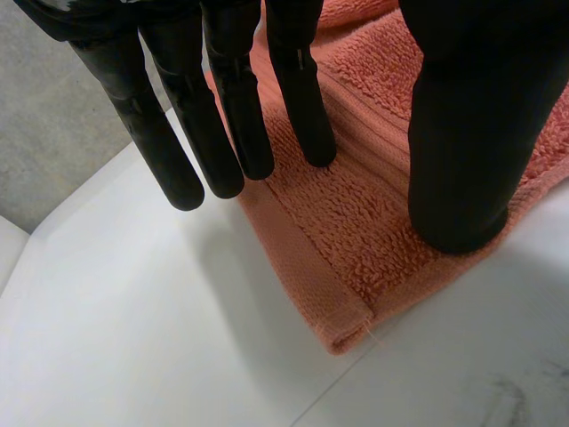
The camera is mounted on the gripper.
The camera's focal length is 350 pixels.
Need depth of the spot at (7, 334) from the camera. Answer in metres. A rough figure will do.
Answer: I'd estimate 0.28 metres.
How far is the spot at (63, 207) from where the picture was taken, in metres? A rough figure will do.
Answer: The camera is 0.50 metres from the spot at (63, 207).
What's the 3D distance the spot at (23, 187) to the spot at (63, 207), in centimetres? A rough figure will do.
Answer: It comes to 8 centimetres.
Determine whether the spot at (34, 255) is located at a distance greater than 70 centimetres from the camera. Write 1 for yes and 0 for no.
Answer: 0
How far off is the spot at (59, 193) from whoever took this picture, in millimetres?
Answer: It's 532 millimetres away.
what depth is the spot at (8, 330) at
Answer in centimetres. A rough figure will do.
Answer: About 28 centimetres.
